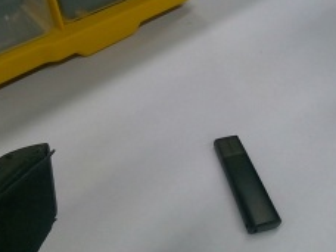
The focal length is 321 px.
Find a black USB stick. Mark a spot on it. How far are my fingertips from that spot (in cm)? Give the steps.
Where the fingertips would meet: at (201, 156), depth ≈ 11.4 cm
Black USB stick: at (245, 183), depth ≈ 17.7 cm
Forward = object depth - fingertip depth = 17.7 - 11.4 = 6.3 cm
Right of the fingertips ≈ 2.9 cm
Down from the fingertips ≈ 1.9 cm
Straight-line distance = √(forward² + right² + down²) = √(6.3² + 2.9² + 1.9²) = 7.2 cm
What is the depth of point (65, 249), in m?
0.160
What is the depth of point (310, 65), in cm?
25.6
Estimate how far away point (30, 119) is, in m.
0.214
